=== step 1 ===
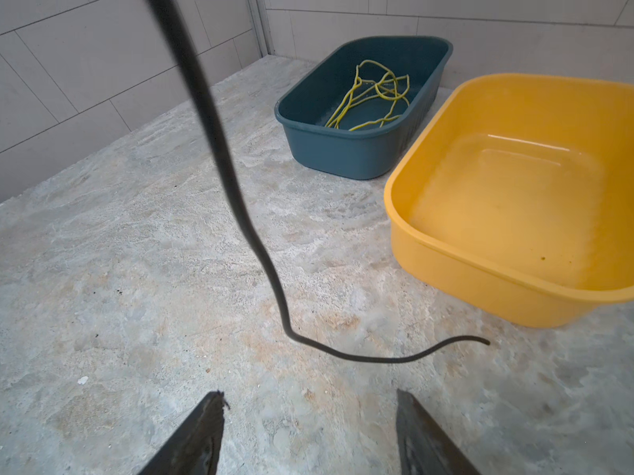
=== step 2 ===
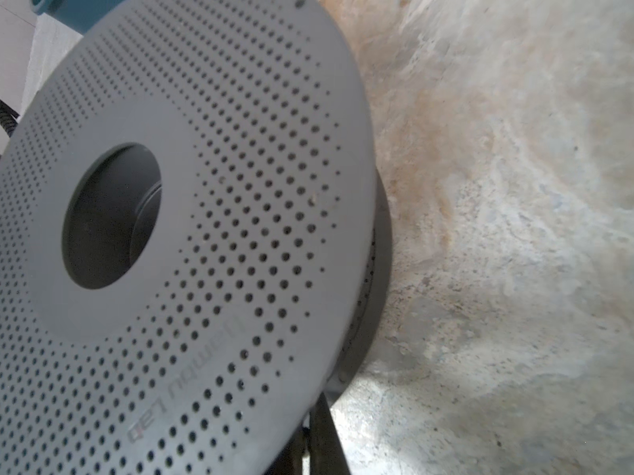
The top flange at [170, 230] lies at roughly 8.5 cm from the camera.
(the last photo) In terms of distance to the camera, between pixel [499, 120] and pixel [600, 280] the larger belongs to pixel [499, 120].
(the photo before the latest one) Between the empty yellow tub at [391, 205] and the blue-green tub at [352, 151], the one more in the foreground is the empty yellow tub.
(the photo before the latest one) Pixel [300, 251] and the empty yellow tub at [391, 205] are 10.9 cm apart.
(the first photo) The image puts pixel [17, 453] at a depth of 19.1 cm.
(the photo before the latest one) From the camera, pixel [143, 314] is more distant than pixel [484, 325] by 4.8 cm.
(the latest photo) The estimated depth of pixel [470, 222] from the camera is 11.5 cm.
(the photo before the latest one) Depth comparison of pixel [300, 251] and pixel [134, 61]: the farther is pixel [134, 61].
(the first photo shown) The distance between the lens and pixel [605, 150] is 27.7 cm.
